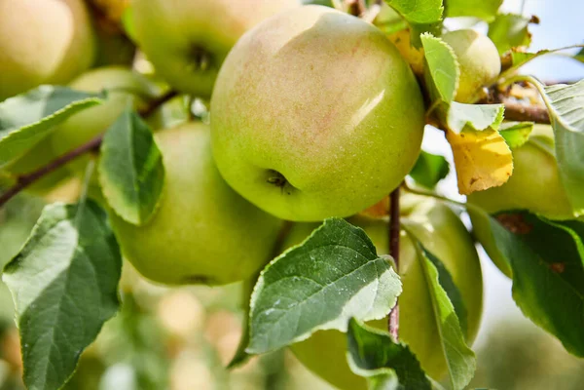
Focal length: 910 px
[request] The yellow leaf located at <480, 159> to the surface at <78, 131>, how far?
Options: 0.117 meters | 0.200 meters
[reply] 0.200 meters
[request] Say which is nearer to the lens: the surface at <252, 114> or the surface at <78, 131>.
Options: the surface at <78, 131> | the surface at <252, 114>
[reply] the surface at <252, 114>
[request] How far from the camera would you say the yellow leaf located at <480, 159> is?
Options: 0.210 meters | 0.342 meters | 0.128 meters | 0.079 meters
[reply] 0.342 meters
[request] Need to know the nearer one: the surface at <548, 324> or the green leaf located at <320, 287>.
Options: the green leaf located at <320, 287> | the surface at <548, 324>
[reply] the green leaf located at <320, 287>
